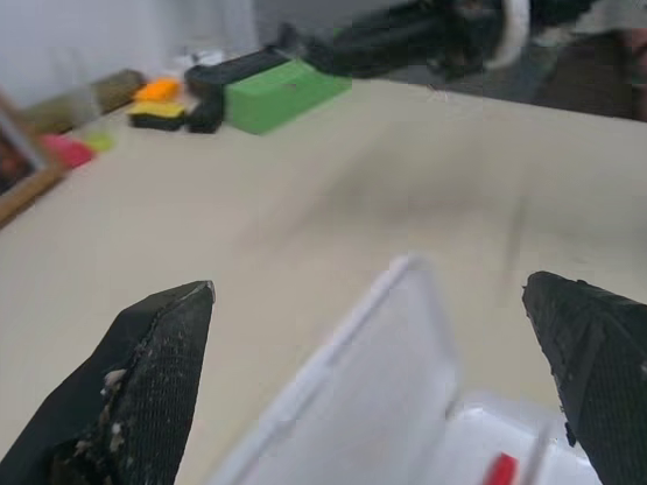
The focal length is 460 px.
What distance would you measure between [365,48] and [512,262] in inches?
8.39

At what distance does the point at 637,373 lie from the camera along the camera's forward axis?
6.6 centimetres

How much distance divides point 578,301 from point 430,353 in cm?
18.1

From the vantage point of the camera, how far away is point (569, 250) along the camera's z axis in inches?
14.86

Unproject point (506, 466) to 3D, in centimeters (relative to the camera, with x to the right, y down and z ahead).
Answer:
(9.5, 11.6, 23.4)

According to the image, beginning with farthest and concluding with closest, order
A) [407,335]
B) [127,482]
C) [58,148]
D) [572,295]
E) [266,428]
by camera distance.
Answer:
[58,148] → [407,335] → [266,428] → [572,295] → [127,482]

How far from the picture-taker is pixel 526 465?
0.237 metres

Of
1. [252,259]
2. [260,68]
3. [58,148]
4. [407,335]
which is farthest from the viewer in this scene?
[260,68]

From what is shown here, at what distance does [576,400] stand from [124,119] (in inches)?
27.46

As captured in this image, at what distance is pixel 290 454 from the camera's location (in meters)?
0.167

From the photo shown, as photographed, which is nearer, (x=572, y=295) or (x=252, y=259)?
(x=572, y=295)

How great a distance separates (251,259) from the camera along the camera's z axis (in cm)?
39.3

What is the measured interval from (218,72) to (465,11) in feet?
1.658

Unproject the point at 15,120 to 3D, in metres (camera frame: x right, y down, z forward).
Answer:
(-0.328, -0.130, 0.505)

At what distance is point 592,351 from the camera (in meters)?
0.077

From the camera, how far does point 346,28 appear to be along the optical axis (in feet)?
0.851

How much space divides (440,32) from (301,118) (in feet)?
1.317

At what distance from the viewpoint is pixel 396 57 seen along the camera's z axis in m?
0.256

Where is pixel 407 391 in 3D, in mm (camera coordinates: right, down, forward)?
(44, 77, 237)

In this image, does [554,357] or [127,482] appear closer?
[127,482]

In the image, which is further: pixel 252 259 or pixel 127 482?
pixel 252 259

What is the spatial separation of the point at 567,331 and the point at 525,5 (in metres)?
0.217

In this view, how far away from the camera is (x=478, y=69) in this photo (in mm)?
266
